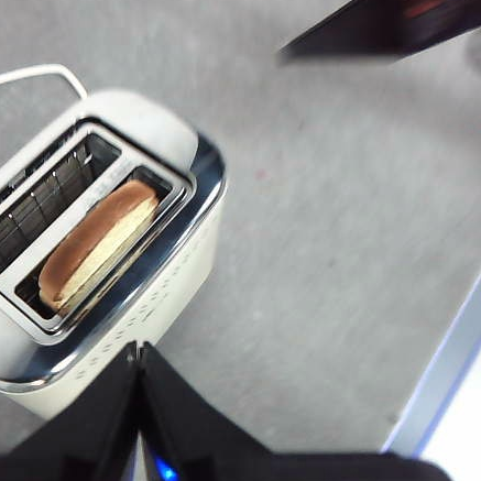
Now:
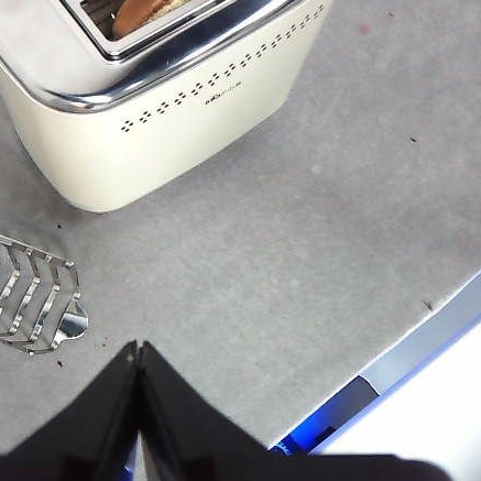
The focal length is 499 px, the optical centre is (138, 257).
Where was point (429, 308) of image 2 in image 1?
[394, 421]
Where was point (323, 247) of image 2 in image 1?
[286, 388]
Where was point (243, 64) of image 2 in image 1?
[165, 286]
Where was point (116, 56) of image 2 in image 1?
[56, 330]
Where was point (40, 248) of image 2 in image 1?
hidden
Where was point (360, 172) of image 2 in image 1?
[296, 307]
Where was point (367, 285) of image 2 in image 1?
[335, 415]
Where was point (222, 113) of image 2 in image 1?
[161, 313]
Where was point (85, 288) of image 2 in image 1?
out of view
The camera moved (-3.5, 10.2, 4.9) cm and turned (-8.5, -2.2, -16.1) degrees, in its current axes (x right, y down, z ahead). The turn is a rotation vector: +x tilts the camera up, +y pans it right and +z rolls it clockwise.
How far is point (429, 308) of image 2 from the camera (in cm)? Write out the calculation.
In image 1: (394, 421)
Lens distortion: small
With the camera's turn undone = (394, 421) rotated by (8.5, 2.2, 16.1) degrees = (362, 410)
Disparity in y = 410 - 308 = 102 px
Pixels from centre = 410 - 257 = 153 px
Depth = (focal length × move down - pixels from centre × move ahead) / disparity = (499 × 10.2 - 153 × 4.9) / 102 = (5089.8 - 749.7) / 102 = 4340.1 / 102 = 42.6 cm
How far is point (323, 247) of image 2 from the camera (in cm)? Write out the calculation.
In image 1: (286, 388)
Lens distortion: small
With the camera's turn undone = (286, 388) rotated by (8.5, 2.2, 16.1) degrees = (270, 350)
Disparity in y = 350 - 247 = 103 px
Pixels from centre = 350 - 257 = 93 px
Depth = (focal length × move down - pixels from centre × move ahead) / disparity = (499 × 10.2 - 93 × 4.9) / 103 = (5089.8 - 455.7) / 103 = 4634.1 / 103 = 45.0 cm
